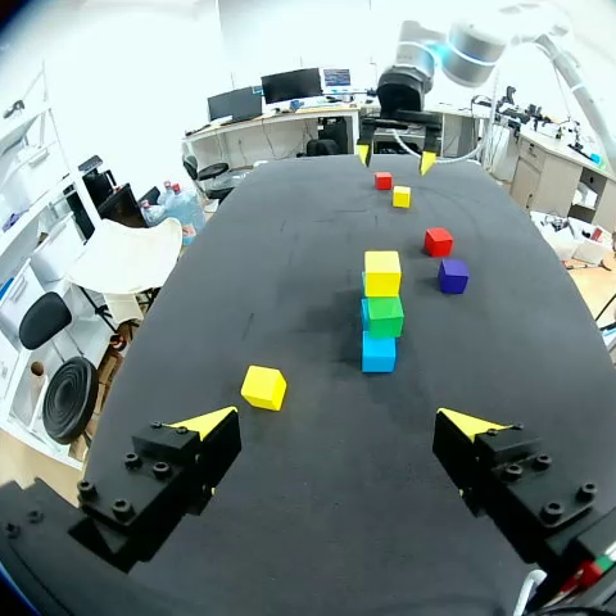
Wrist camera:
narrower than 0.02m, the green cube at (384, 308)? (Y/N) N
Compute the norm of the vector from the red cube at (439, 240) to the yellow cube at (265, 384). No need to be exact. approx. 0.29m
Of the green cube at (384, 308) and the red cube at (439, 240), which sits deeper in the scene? the red cube
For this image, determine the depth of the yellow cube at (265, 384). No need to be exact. approx. 0.23m
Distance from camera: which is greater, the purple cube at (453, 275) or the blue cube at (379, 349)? the purple cube
